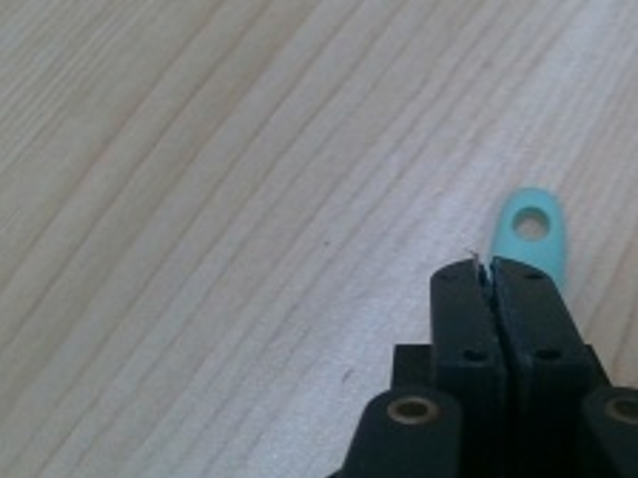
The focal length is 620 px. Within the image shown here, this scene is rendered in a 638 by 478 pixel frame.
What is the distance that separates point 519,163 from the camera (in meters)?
0.131

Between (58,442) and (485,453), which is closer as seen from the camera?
(485,453)

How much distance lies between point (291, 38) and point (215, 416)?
0.089 meters

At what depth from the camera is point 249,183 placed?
0.479 ft

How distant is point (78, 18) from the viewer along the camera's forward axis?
168 millimetres

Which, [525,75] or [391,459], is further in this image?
[525,75]

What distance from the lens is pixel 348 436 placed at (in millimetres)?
127

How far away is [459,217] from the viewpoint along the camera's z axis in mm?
132

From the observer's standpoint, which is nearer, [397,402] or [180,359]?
[397,402]

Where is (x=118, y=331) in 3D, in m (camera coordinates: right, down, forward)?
(-0.044, 0.021, 0.146)

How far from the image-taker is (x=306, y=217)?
0.141 meters

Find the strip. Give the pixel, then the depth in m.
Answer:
[531,231], 0.127 m

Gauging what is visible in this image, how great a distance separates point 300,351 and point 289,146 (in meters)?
0.047

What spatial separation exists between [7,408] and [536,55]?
14.3 centimetres

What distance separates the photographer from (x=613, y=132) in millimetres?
127

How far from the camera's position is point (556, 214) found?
12.5 cm

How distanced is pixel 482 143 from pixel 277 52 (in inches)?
2.12

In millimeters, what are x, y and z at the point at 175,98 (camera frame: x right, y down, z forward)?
(-33, -33, 156)
